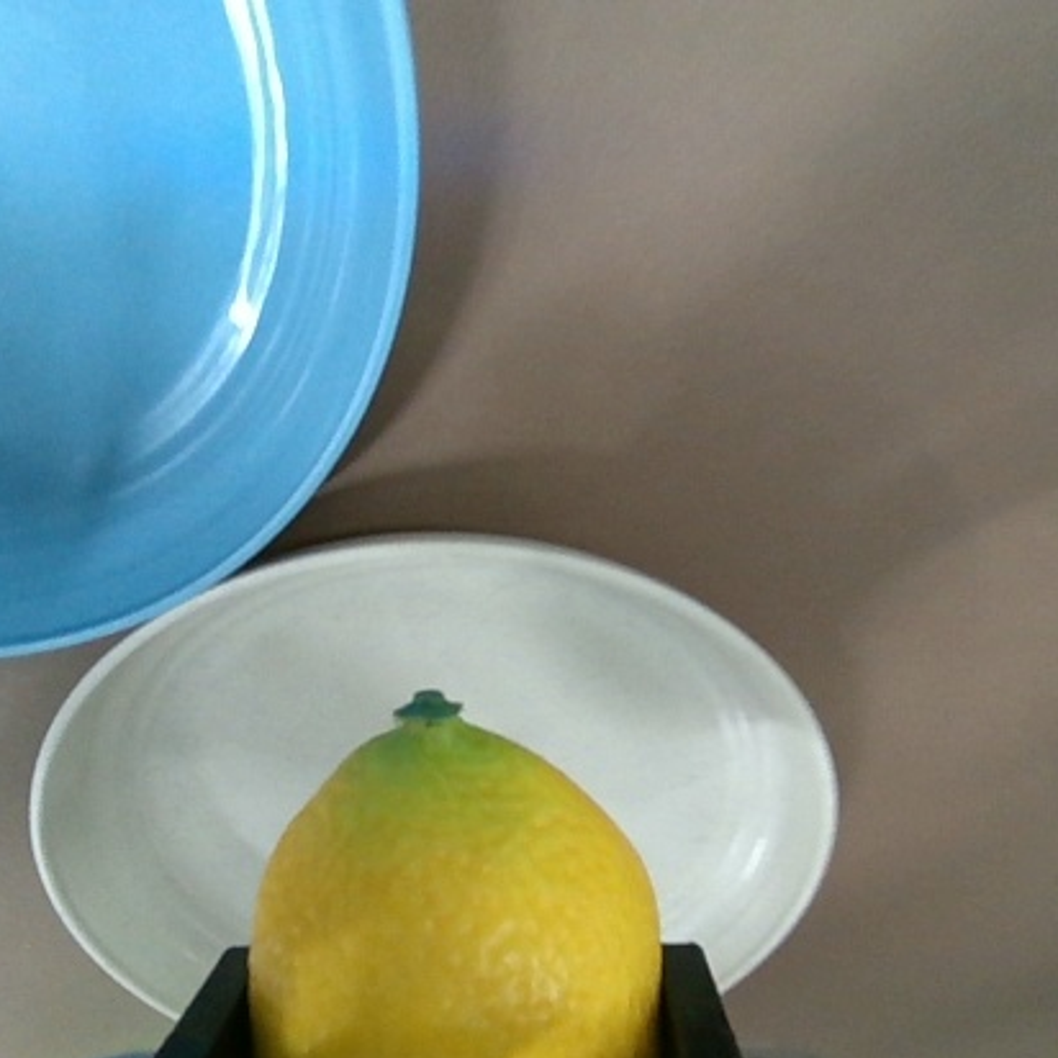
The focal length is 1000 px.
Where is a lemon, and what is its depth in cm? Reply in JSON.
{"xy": [458, 925], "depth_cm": 12.2}
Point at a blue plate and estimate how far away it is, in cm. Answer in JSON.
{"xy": [57, 268], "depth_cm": 17.9}
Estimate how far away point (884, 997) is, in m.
0.341
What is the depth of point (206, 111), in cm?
16.4
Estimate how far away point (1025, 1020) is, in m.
0.353
